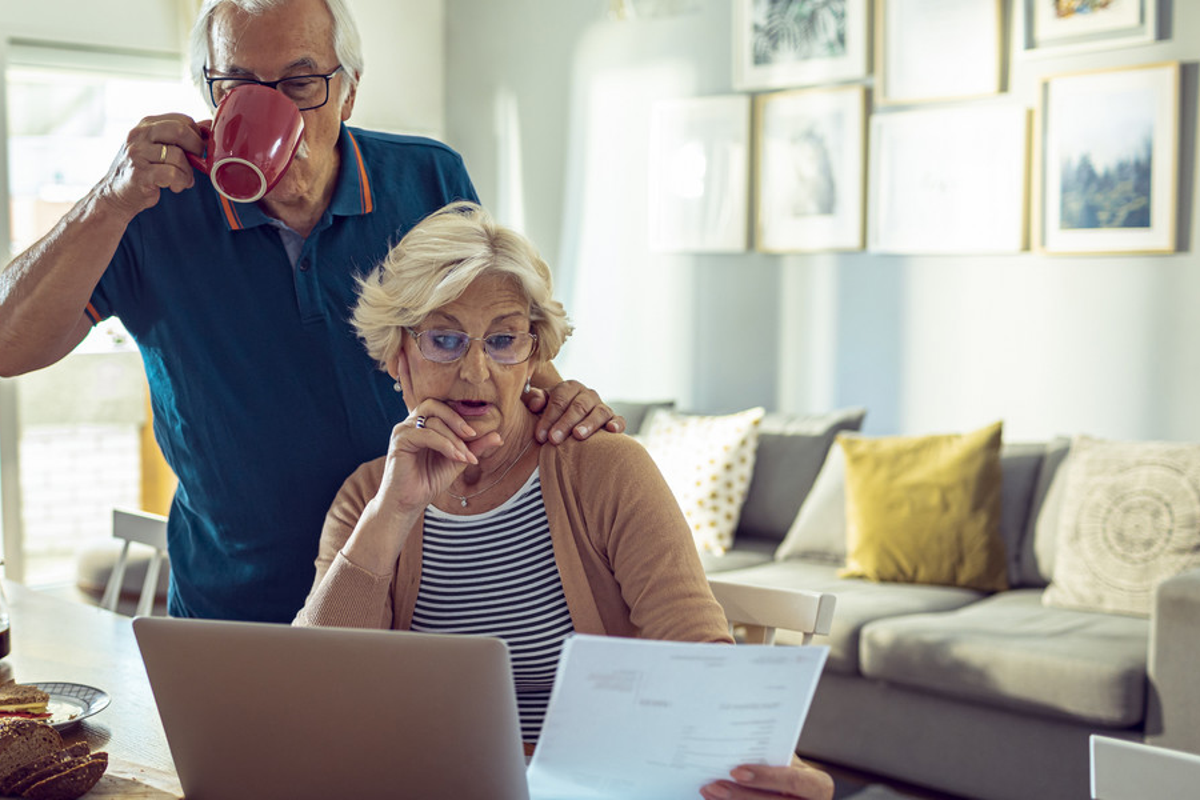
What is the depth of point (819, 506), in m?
4.074
